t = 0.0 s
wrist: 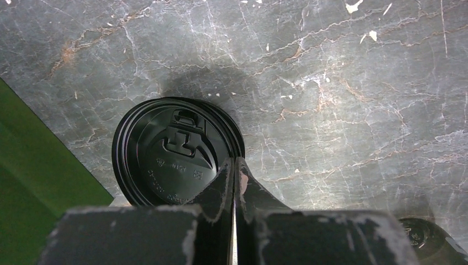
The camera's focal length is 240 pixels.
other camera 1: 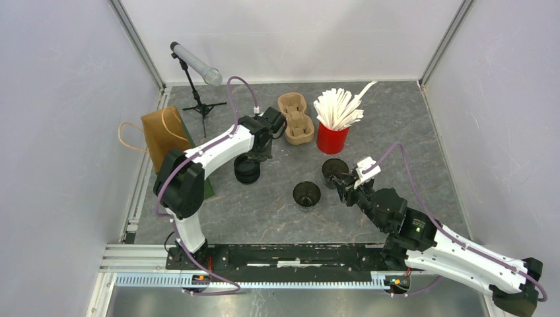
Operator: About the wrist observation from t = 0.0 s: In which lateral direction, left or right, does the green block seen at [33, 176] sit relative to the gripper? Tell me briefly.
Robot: left
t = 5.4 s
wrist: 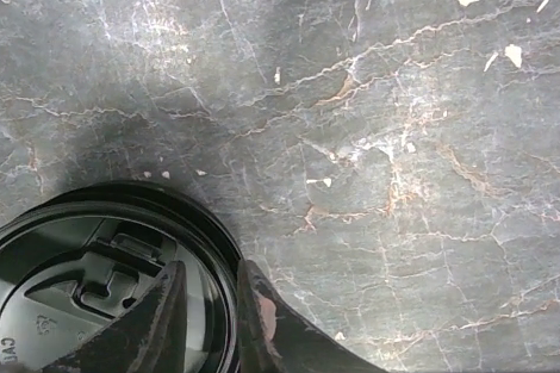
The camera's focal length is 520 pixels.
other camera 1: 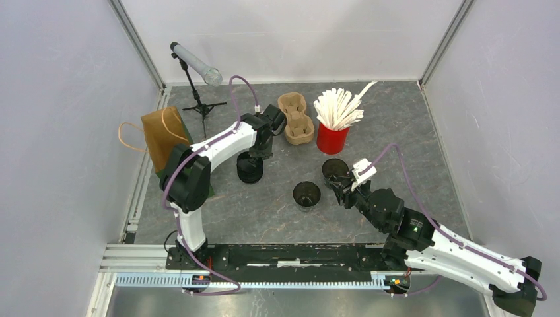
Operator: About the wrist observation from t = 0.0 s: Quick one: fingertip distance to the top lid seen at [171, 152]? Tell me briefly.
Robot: 5.0cm, roughly.
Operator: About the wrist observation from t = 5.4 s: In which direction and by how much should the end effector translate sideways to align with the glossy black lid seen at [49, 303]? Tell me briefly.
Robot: About 5.6cm to the left.
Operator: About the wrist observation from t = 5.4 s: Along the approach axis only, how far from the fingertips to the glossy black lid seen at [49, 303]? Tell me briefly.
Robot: Around 0.8cm to go.
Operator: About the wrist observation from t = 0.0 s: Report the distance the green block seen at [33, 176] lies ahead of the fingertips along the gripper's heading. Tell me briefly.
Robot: 2.7cm or so.
